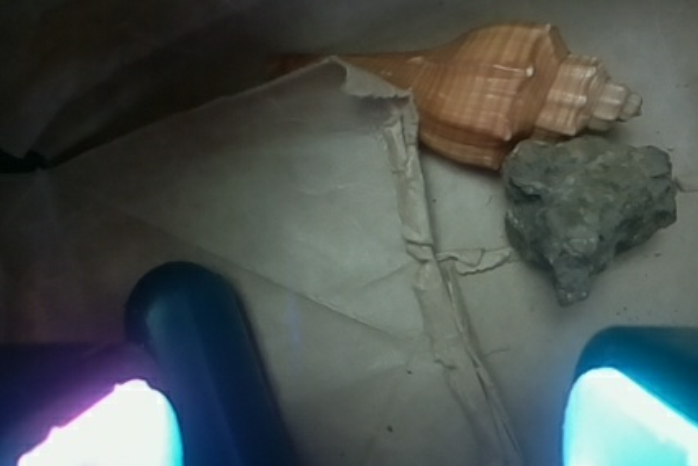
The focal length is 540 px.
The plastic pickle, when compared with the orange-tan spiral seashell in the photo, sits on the left.
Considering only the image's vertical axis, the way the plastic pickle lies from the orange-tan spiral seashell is down.
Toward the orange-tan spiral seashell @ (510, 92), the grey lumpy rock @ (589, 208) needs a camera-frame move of 1 inch to the left, 1 inch up and 0 inches forward.
